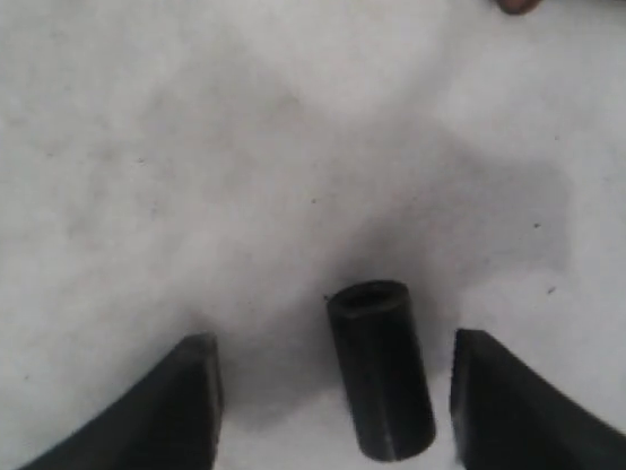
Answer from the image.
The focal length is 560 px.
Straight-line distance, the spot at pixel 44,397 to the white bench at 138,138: fifty-eight millimetres.
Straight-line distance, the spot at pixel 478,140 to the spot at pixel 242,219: fifty-six millimetres.
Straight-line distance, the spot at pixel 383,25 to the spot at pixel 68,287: eighty-five millimetres.
